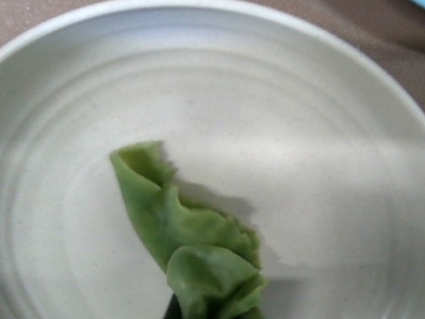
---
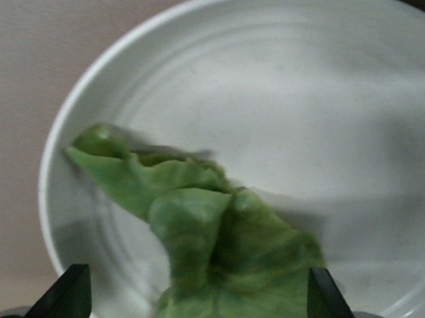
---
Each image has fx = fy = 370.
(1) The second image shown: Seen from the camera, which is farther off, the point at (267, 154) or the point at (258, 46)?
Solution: the point at (267, 154)
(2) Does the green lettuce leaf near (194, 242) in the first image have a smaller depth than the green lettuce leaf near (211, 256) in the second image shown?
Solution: yep
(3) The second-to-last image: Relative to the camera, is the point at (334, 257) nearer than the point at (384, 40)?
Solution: nope
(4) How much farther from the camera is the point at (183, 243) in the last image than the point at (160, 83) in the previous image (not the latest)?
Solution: 0.030 meters
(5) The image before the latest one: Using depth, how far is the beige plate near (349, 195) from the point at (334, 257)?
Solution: 0.028 meters
